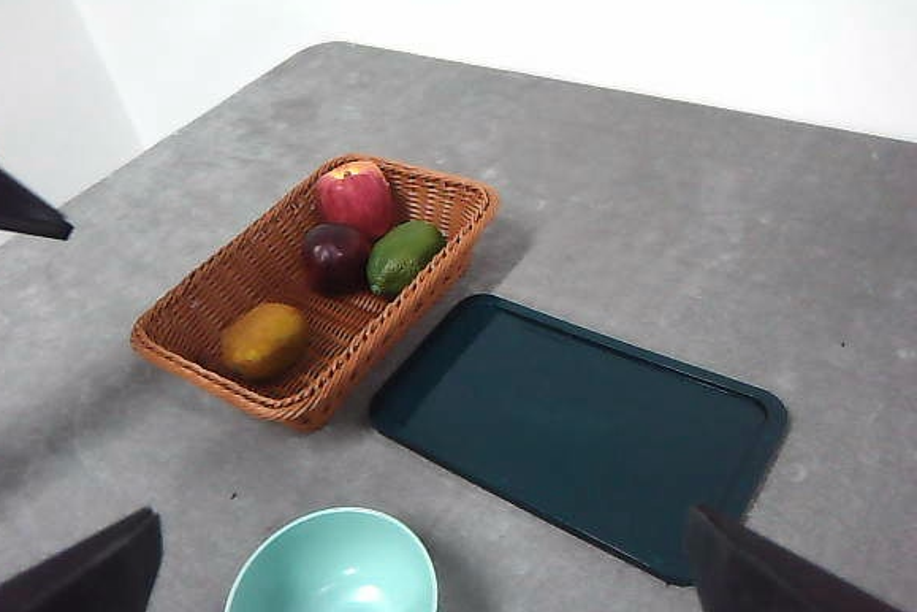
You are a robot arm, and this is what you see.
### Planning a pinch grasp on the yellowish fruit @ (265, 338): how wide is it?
~7.4 centimetres

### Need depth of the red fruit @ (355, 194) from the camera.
~63.6 centimetres

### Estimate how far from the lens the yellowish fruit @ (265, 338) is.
~55.4 centimetres

